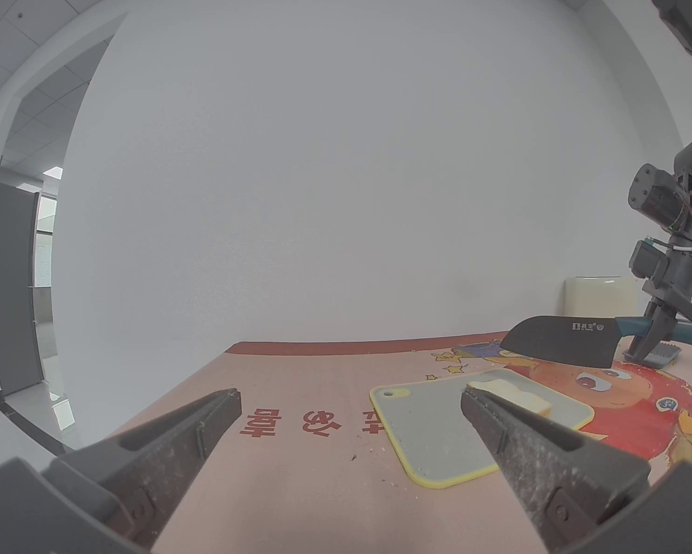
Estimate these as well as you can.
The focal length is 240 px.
How do the board @ (x=431, y=440) and the spot at pixel (x=374, y=116) compare, which is closer to the camera? the board @ (x=431, y=440)
Need depth of the spot at pixel (x=548, y=303) from the camera. (in metres) Round it. 0.66 metres
Depth ordering question: the spot at pixel (x=213, y=430) in front of the spot at pixel (x=161, y=347) relative to the camera? yes
How much extra distance from the camera does the spot at pixel (x=407, y=258) have compared with the spot at pixel (x=528, y=366), in metres? Round it. 0.26 metres
What's the depth to the spot at pixel (x=181, y=372), in metres? Round it. 0.60 metres
How distant is the board @ (x=431, y=440) from the spot at pixel (x=374, y=116), in metres? Round it. 0.76 metres
Say how far the spot at pixel (x=181, y=372) is from the spot at pixel (x=548, y=303). (in metres) Round it. 1.17 metres
